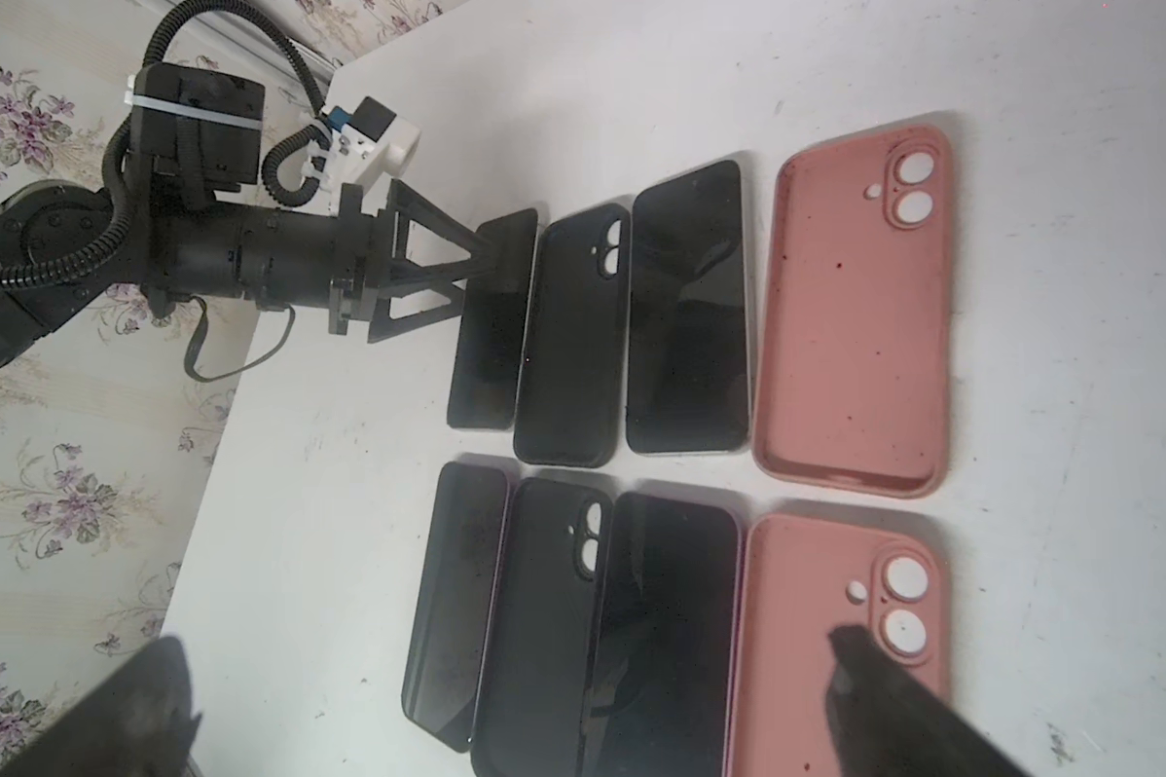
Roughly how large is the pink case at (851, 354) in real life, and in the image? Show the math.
Actual span ≈ 15.5 cm
Edges: (849, 490), (855, 134)
Span in the image = sqrt((855 - 849)^2 + (490 - 134)^2) = 356 px
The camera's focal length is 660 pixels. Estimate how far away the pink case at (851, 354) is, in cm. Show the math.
Distance from the camera = focal length * actual span / span in the image = 660 * 15.5 / 356 = 28.7 cm
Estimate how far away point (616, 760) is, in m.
0.303
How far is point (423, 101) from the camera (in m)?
0.649
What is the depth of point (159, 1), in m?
0.772
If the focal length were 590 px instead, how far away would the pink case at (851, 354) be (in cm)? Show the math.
Distance from the camera = focal length * actual span / span in the image = 590 * 15.5 / 356 = 25.7 cm
